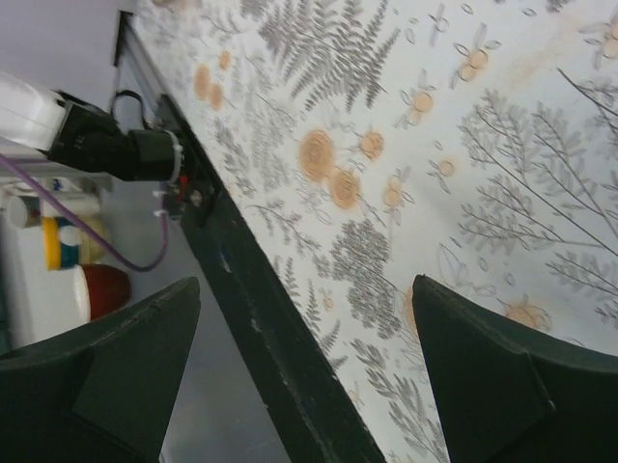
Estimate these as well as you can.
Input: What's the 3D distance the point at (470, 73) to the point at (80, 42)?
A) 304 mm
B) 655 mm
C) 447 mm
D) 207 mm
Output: B
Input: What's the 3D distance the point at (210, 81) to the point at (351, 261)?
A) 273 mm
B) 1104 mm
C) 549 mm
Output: A
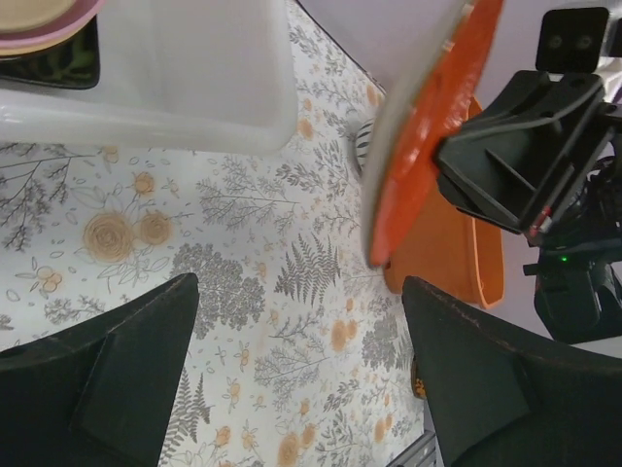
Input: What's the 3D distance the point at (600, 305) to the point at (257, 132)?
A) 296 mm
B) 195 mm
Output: A
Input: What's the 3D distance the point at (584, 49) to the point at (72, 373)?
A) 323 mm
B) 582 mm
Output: A
